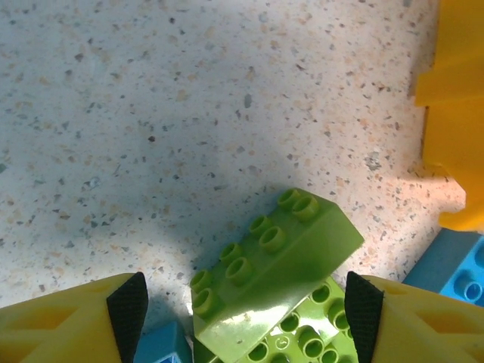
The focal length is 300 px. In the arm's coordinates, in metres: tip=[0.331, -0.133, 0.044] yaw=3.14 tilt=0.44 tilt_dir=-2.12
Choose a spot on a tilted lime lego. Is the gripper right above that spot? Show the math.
Tilted lime lego: at (265, 265)
Spot straight below the gripper: (243, 283)
Error right in the image ≈ 0.008 m
Error up in the image ≈ 0.006 m
Image right, in the arm's axes = (cos(yaw), sin(yaw)) = (cos(3.14), sin(3.14)) = (-1.000, 0.002)
Image up, in the arm's axes = (-sin(yaw), cos(yaw)) = (-0.002, -1.000)
Move = error right · image right + error up · image up = 0.008 · (-1.000, 0.002) + 0.006 · (-0.002, -1.000) = (-0.008, -0.006) m
New position = tip + move = (0.331, -0.133) + (-0.008, -0.006) = (0.323, -0.139) m
Length of the move = √((-0.008)² + (-0.006)²) = 0.010 m
Lined up (within 0.02 m)? 0.010 < 0.02, so yes
